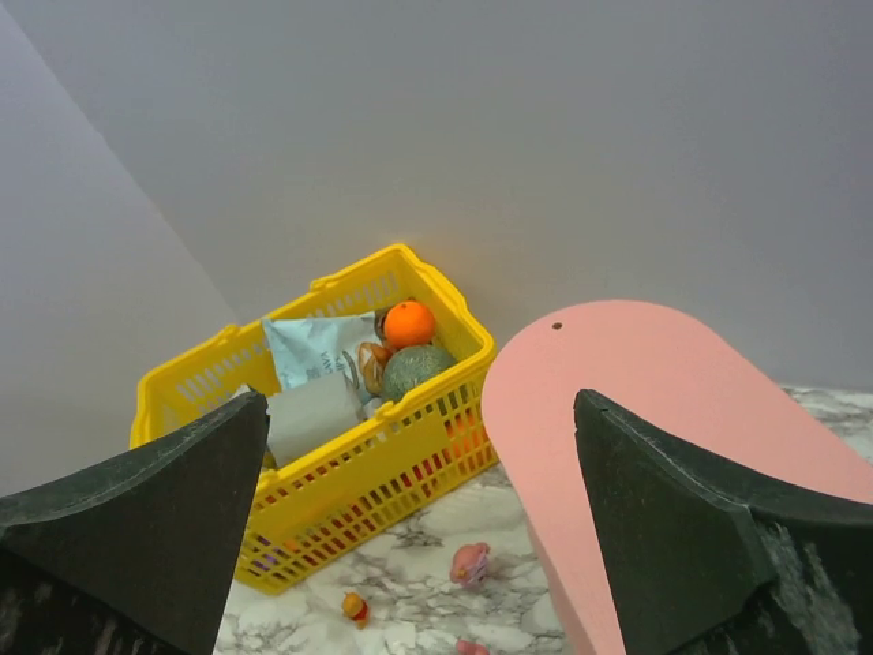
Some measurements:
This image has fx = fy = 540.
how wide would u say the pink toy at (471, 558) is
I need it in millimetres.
39 mm.
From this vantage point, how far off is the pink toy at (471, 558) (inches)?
25.0 in.
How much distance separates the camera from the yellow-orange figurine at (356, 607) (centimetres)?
64.9 cm.
